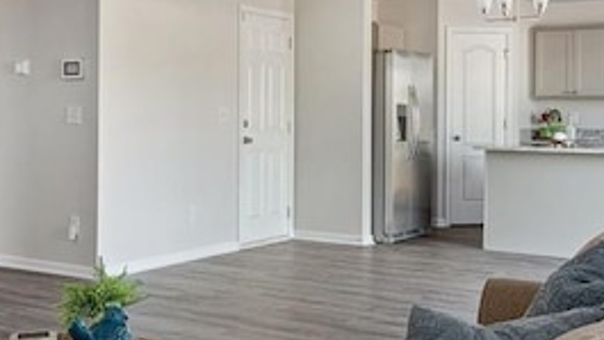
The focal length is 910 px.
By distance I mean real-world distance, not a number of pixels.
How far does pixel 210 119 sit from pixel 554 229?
113 inches

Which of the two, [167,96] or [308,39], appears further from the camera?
[308,39]

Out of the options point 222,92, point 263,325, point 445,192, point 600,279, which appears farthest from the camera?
point 445,192

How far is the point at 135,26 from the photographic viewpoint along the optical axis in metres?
6.32

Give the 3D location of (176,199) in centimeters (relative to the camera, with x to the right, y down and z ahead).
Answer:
(-95, 22, 685)

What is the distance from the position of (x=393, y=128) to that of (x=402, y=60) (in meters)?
0.67

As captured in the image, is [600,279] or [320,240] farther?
[320,240]

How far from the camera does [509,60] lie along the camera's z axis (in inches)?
403

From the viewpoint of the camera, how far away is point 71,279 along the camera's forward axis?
6.05 m

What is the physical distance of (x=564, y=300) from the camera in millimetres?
2217

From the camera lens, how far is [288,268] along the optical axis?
6781mm

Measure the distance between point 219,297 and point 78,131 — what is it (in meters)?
1.55

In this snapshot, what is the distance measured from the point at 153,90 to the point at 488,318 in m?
3.90

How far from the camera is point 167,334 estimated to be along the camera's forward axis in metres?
4.66

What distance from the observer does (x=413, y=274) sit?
672cm

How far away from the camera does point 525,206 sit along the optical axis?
7.78m

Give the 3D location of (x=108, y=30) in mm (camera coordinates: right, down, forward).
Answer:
(-1315, -945, 6065)

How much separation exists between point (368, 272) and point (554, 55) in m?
4.37

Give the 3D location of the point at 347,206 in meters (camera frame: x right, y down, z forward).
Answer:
(0.38, 0.31, 8.19)

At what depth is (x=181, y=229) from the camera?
6909 mm

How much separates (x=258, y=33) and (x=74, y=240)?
2.59 m

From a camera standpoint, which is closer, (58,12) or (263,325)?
(263,325)

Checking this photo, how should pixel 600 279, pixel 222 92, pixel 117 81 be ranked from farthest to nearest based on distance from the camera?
pixel 222 92 > pixel 117 81 > pixel 600 279
